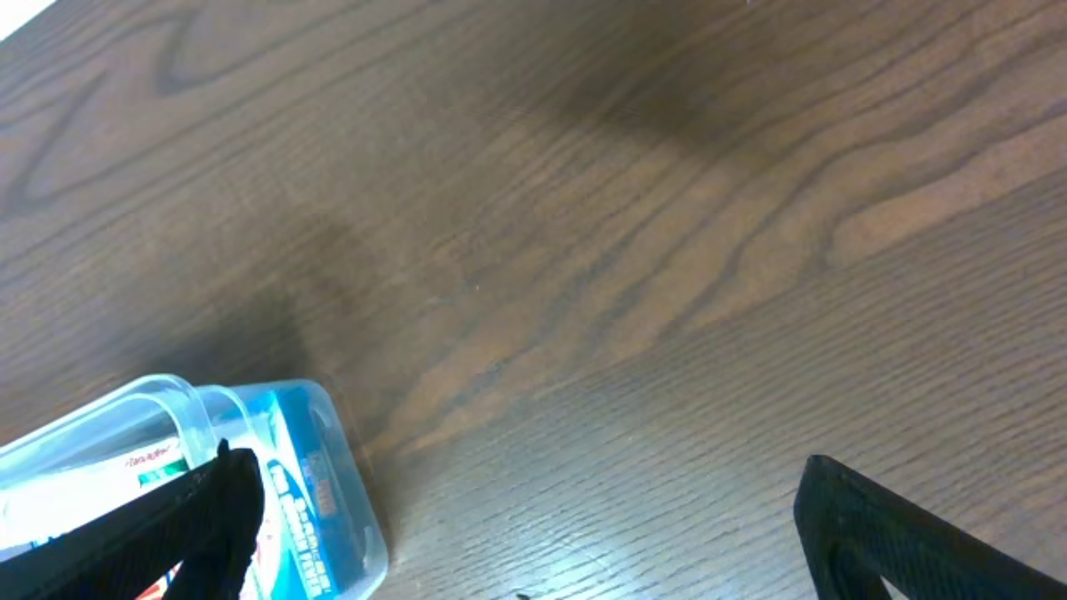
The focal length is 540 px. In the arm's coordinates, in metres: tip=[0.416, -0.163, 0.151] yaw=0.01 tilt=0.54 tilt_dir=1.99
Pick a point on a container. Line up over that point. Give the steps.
Container: at (327, 564)
Going straight down, the gripper lands at: (611, 394)
Gap right in the picture ≈ -0.123 m
Gap up in the picture ≈ -0.075 m
Picture right, in the arm's axes = (cos(yaw), sin(yaw)) = (cos(0.01), sin(0.01)) = (1.000, 0.010)
Picture up, in the arm's axes = (-sin(yaw), cos(yaw)) = (-0.010, 1.000)
Move = gap right × picture right + gap up × picture up = -0.123 × (1.000, 0.010) + (-0.075) × (-0.010, 1.000) = (-0.122, -0.076) m
Target = tip + move = (0.416, -0.163) + (-0.122, -0.076) = (0.294, -0.239) m
Length of the move = √((-0.122)² + (-0.076)²) = 0.144 m
Lined up before moving (within 0.02 m)? 0.144 ≥ 0.02, so no
